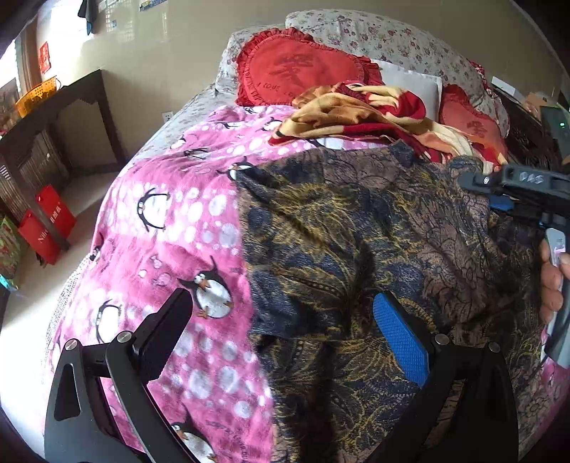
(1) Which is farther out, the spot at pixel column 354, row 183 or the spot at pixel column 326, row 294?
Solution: the spot at pixel column 354, row 183
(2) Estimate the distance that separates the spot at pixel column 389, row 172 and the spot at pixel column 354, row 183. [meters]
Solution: 0.048 m
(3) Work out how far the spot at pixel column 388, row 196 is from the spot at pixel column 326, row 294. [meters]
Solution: 0.112 m
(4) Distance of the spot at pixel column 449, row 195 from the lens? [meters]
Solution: 0.216 m
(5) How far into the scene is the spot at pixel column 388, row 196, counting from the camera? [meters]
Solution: 0.193 m
